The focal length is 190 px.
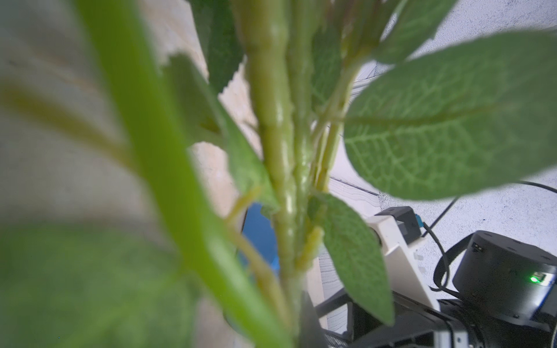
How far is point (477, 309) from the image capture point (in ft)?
0.587

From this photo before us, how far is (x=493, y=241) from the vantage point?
17.4cm

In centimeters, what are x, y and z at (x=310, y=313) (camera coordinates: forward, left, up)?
(6.9, -1.0, -4.5)

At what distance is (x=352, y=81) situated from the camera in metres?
0.068

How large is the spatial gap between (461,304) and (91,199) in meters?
0.280

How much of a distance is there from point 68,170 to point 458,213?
748 mm

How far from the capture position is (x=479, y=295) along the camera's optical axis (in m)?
0.177

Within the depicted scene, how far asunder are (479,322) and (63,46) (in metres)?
0.303

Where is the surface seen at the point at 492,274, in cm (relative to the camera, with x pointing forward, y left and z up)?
(17.0, -18.4, -7.8)

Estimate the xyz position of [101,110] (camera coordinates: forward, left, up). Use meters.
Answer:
(0.061, 0.056, 0.020)

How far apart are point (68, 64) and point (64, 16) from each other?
0.013 metres

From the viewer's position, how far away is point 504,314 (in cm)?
16.6

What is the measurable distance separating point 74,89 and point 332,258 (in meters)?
0.096

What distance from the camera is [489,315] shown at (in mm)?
175

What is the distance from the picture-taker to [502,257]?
163mm

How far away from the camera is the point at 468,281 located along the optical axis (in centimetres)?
18.4

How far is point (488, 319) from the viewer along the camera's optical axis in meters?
0.175
